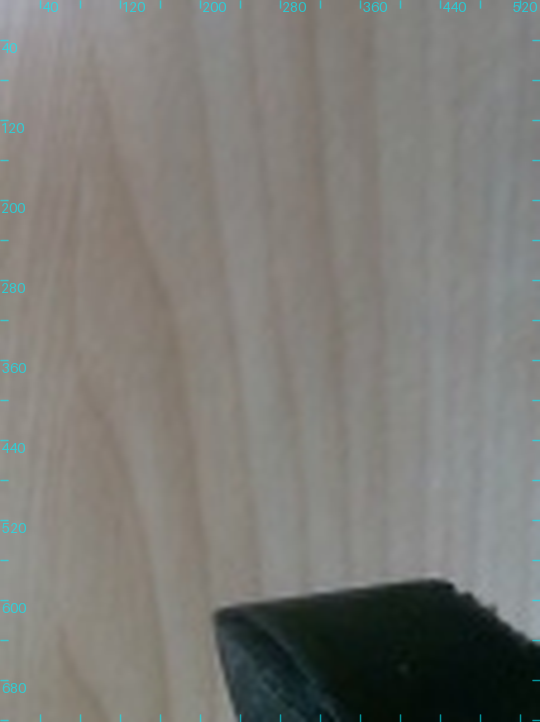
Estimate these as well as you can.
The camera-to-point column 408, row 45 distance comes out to 136mm.
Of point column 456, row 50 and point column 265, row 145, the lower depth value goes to point column 456, row 50.
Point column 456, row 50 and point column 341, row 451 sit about 60mm from each other.
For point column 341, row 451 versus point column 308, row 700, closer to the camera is point column 308, row 700.
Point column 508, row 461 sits 143mm from the camera.
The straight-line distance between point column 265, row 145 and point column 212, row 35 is 19mm.
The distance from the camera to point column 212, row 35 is 154mm.
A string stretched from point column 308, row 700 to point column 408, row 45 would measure 88mm.
